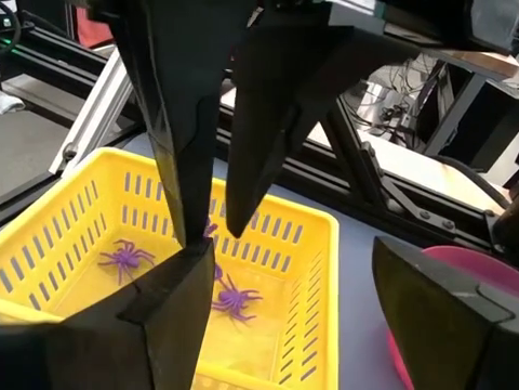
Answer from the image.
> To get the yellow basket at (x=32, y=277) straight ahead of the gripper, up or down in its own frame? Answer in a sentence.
For pointing at the yellow basket at (x=32, y=277), the required vertical shift in the tool frame is down.
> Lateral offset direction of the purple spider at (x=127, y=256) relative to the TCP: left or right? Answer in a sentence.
Horizontally, the purple spider at (x=127, y=256) is offset from the gripper to the left.
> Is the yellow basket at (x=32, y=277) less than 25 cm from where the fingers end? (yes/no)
Yes
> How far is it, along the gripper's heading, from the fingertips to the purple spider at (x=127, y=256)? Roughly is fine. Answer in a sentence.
Looking down the gripper's axis, the fingertips are behind the purple spider at (x=127, y=256) by 9 cm.
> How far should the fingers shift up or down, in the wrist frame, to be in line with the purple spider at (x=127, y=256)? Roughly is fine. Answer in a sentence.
The TCP, moving up or down in the tool frame to center on the purple spider at (x=127, y=256), needs to go 6 cm down.
